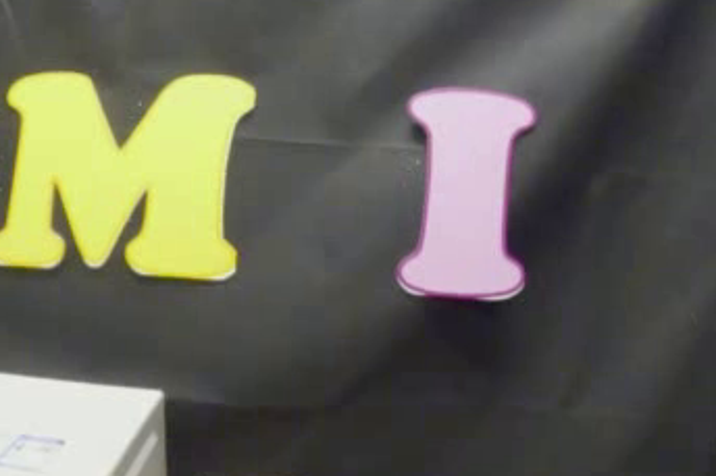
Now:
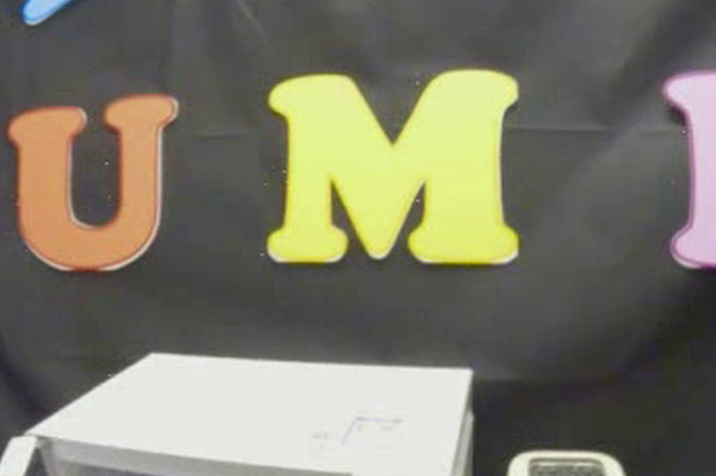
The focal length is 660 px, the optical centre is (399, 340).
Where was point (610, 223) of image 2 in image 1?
[336, 243]
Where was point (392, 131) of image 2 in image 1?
[121, 135]
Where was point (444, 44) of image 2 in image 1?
[189, 46]
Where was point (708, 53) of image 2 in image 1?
[465, 69]
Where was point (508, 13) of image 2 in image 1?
[261, 17]
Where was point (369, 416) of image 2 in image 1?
[33, 436]
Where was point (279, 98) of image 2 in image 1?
[18, 94]
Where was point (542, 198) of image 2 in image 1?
[267, 213]
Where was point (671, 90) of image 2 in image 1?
[415, 106]
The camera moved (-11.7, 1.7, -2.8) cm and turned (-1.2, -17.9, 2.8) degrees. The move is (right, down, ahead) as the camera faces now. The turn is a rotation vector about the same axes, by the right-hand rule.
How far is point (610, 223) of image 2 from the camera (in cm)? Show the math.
In image 1: (336, 243)
Lens distortion: too large to triangulate
Estimated depth ≈ 83.2 cm
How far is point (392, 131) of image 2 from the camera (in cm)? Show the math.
In image 1: (121, 135)
Lens distortion: too large to triangulate
Estimated depth ≈ 87.6 cm
